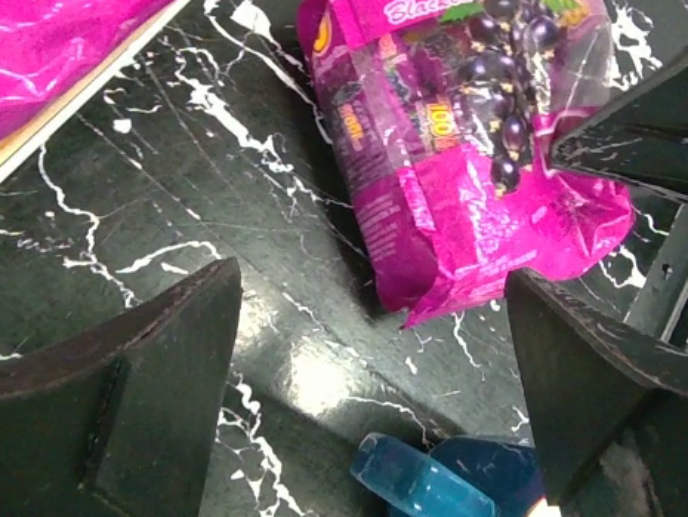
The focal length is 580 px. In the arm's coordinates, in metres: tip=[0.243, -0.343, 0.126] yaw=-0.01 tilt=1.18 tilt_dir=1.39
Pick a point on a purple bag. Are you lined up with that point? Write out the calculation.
Purple bag: at (459, 51)
Where the gripper would land if lowered straight down: (282, 316)
Gap right in the picture ~ 0.046 m
Gap up in the picture ~ 0.095 m
Picture right, in the arm's axes = (cos(yaw), sin(yaw)) = (cos(-0.01), sin(-0.01)) = (1.000, -0.010)
Picture up, in the arm's axes = (-sin(yaw), cos(yaw)) = (0.010, 1.000)
Move = gap right * picture right + gap up * picture up = 0.046 * (1.000, -0.010) + 0.095 * (0.010, 1.000) = (0.047, 0.095) m
Goal = tip + move = (0.243, -0.343) + (0.047, 0.095) = (0.290, -0.248) m
Length of the move = sqrt(0.047**2 + 0.095**2) = 0.106 m
Lined up (within 0.02 m)? 0.106 >= 0.02, so no
